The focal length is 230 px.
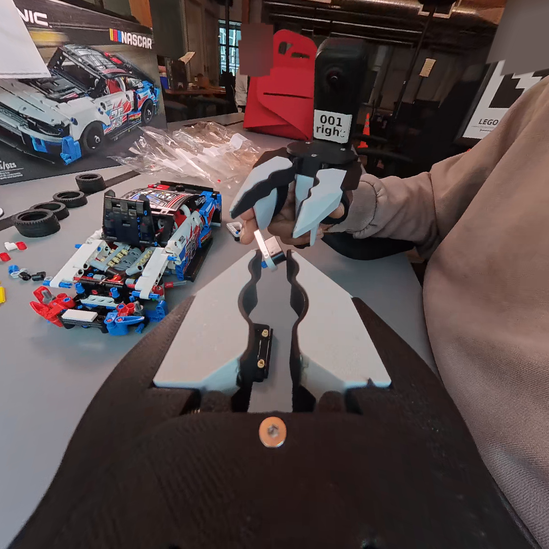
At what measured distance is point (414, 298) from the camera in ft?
1.010

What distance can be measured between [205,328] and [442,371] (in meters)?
0.238

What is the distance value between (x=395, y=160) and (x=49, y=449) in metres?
1.174

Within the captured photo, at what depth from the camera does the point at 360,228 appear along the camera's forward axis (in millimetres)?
348

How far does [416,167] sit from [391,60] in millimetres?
6008

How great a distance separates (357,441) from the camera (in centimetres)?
4.9

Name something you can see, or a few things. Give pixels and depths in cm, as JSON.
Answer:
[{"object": "red carton", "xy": [282, 89], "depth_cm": 85.5}, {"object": "partly built Lego car", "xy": [133, 258], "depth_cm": 25.4}]

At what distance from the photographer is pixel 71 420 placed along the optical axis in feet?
0.521

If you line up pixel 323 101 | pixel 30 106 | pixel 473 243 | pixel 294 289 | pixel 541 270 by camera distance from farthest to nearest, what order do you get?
pixel 30 106 → pixel 473 243 → pixel 323 101 → pixel 541 270 → pixel 294 289

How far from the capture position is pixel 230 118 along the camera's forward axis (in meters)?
1.284

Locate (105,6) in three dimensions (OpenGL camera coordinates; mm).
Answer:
(-2594, 4119, -3539)

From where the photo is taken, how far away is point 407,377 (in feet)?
0.214

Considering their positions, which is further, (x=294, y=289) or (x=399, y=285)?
(x=399, y=285)

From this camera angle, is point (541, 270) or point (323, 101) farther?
point (323, 101)

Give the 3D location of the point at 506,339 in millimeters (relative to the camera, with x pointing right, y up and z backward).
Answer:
(182, -51, -181)

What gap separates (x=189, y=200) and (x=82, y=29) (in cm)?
43.7

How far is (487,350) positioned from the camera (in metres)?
0.189

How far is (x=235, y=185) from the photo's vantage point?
553 millimetres
